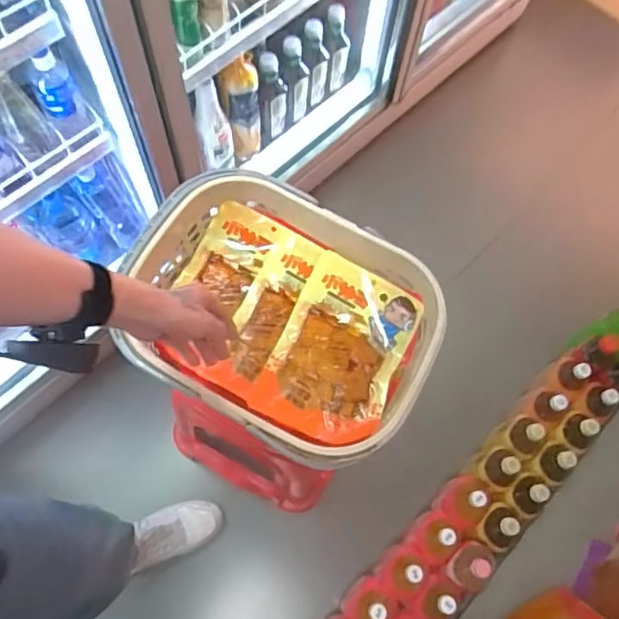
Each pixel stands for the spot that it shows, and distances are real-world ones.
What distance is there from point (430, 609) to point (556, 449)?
0.41 meters

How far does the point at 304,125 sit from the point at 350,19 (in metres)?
0.27

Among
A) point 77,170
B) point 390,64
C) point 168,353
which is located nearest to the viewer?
point 168,353

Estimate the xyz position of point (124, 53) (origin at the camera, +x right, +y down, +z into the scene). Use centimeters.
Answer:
(-36.9, -51.2, 114.3)

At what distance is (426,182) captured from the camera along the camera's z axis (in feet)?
5.38

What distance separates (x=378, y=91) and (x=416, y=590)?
1209 mm

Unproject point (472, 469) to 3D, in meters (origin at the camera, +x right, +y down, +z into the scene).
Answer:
(0.350, 0.343, 1.226)

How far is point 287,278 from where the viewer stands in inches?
32.49

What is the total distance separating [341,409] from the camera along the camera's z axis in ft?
2.48

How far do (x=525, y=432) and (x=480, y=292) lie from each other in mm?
611

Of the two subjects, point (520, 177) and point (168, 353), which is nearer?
point (168, 353)

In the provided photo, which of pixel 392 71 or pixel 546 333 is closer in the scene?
pixel 392 71

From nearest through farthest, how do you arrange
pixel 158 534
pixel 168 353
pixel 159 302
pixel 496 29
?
pixel 159 302
pixel 168 353
pixel 158 534
pixel 496 29

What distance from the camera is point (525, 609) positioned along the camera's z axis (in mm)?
1058

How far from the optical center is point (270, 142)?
1445mm

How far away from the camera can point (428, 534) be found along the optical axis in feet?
3.74

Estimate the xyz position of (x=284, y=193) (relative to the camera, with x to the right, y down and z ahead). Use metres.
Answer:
(-0.034, -0.162, 0.799)

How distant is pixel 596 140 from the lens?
171.7 centimetres

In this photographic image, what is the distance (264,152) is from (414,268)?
0.80 meters

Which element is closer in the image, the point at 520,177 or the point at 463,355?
the point at 520,177

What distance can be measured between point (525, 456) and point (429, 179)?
0.82 meters

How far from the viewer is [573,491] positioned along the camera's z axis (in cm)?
129.8

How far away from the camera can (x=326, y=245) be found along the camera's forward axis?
0.82 metres
